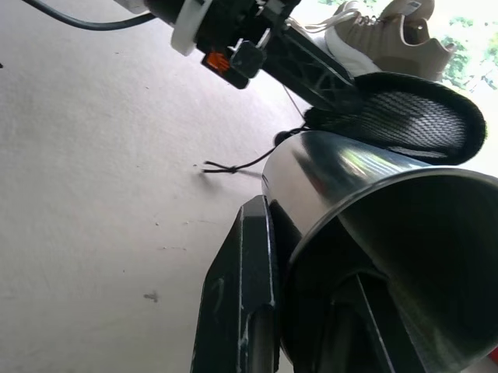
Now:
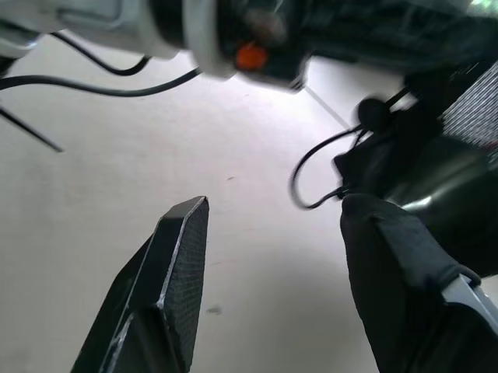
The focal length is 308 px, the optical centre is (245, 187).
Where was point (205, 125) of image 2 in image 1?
[171, 105]
